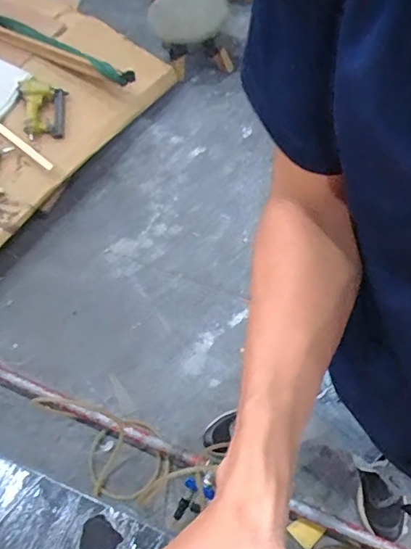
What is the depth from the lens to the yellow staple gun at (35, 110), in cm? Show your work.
Edges: (32, 76), (32, 140)
Real span parallel to the image plane ≈ 20.2 cm
Span in the image = 140 - 76 = 64 px
Focal length ≈ 500 px
Depth = focal length * real span / span in the image = 500 * 20.2 / 64 = 157.8 cm
